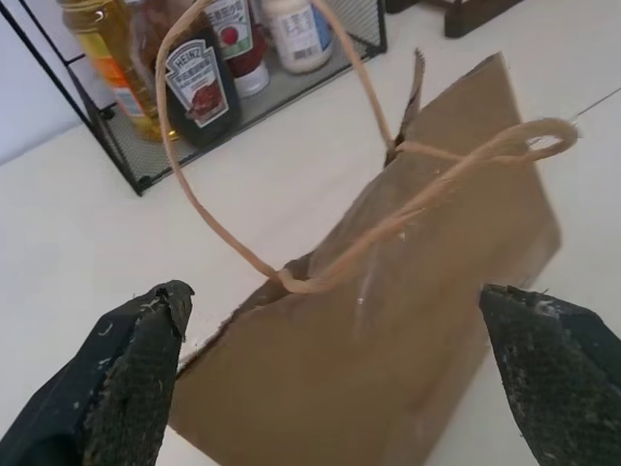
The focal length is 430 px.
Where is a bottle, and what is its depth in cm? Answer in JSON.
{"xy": [299, 27], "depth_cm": 40.8}
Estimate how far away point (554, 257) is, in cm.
25.3
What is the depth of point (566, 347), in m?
0.071
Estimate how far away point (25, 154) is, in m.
0.497
